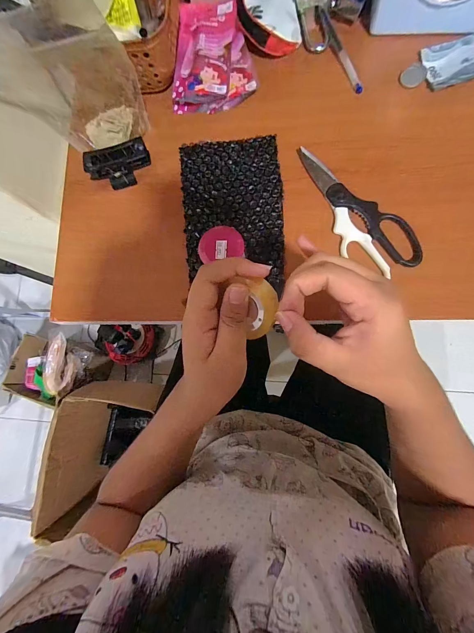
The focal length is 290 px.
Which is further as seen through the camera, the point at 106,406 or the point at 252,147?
the point at 106,406

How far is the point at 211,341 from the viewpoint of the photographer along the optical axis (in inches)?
8.24

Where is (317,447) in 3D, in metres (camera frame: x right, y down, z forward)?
(0.116, 0.186, 0.408)

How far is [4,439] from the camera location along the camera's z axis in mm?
1055

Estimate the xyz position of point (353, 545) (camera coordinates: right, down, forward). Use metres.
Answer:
(0.093, 0.182, 0.228)

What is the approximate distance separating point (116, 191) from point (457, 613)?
0.525 m

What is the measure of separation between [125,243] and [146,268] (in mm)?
42

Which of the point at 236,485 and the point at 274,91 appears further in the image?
the point at 274,91

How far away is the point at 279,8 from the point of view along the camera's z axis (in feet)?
1.208

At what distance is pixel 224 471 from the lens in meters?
0.301

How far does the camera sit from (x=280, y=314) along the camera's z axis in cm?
19.7

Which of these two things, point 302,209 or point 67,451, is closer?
point 302,209

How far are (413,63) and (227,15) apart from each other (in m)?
0.247

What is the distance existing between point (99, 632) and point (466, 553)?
0.268m

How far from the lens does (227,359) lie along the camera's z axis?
0.210 m

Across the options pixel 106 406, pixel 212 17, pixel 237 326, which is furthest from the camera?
pixel 106 406

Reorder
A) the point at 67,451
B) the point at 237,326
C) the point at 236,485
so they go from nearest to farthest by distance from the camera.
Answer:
the point at 237,326 → the point at 236,485 → the point at 67,451

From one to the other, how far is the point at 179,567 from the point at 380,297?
0.232 meters

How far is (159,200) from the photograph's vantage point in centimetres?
38.1

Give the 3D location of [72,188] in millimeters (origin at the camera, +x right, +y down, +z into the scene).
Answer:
(-230, -179, 400)

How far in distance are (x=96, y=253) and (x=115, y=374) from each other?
2.597 ft

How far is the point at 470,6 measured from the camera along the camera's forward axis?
0.334m

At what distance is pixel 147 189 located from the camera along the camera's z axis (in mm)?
387
